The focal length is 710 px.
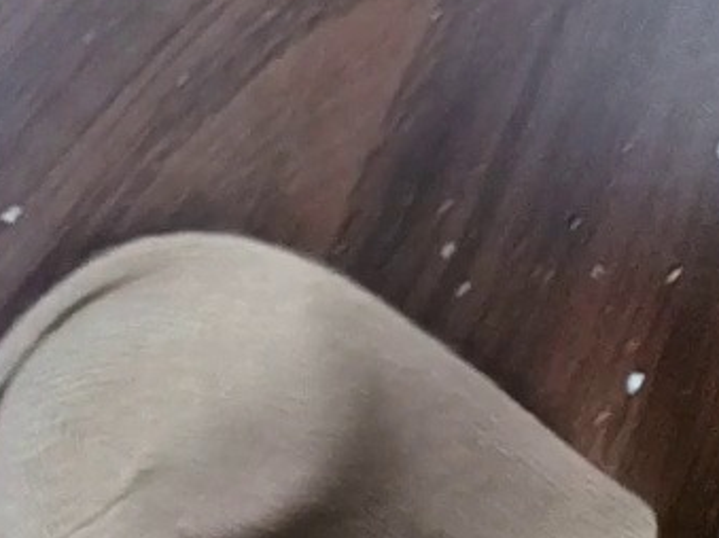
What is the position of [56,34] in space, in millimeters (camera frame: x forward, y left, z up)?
(115, 54, 42)

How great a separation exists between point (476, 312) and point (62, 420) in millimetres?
67

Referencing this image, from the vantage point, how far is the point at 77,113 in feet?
0.370

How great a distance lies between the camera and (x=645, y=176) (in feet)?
0.422

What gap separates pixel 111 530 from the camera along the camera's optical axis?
92 mm

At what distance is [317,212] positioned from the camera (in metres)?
0.116

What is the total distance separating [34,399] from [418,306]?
0.061 metres

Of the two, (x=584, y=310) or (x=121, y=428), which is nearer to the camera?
(x=121, y=428)

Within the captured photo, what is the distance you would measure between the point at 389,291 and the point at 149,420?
43mm

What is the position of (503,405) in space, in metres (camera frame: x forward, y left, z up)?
(0.107, -0.022, -0.021)

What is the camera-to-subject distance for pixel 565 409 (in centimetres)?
11.5

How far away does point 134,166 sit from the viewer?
0.369 feet

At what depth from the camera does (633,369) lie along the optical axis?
0.119 m

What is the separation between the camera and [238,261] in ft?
0.341

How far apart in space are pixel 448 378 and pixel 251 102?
56 mm

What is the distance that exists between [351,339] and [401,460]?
0.019 metres

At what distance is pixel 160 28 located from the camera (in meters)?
0.119

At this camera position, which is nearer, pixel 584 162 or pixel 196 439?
pixel 196 439

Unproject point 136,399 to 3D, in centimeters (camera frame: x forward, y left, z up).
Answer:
(9.6, 3.1, -1.9)

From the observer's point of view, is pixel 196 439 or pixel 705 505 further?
pixel 705 505

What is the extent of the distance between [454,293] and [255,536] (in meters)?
0.050
